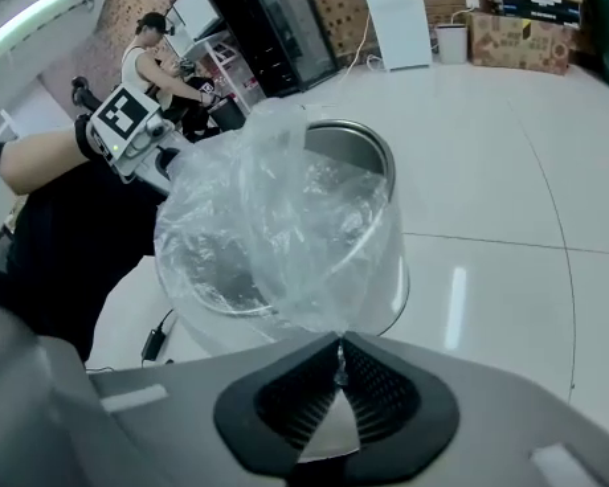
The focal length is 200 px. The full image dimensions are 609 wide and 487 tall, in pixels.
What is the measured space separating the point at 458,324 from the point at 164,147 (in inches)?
22.02

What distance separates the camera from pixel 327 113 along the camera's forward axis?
0.927m

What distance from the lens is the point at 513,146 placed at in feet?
1.170

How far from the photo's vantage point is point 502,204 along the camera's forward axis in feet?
1.048

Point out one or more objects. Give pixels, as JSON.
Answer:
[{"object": "film", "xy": [338, 348]}, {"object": "bag", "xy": [268, 221]}]

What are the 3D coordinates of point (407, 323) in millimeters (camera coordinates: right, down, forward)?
(185, 152, 326)

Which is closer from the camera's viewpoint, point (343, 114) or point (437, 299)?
point (437, 299)

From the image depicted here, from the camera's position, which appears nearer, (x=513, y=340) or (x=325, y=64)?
(x=513, y=340)

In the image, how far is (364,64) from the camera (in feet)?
3.962

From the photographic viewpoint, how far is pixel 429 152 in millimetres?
494

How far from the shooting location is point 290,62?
118.1cm

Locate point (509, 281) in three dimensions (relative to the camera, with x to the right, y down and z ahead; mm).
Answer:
(379, 78, 255)

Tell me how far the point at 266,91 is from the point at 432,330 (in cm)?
197.9

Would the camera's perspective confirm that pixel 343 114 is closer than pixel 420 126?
No

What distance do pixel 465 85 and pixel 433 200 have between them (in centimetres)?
78.4

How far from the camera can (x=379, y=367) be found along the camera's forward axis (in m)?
0.074

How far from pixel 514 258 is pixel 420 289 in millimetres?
210

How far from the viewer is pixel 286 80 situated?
133.3 cm
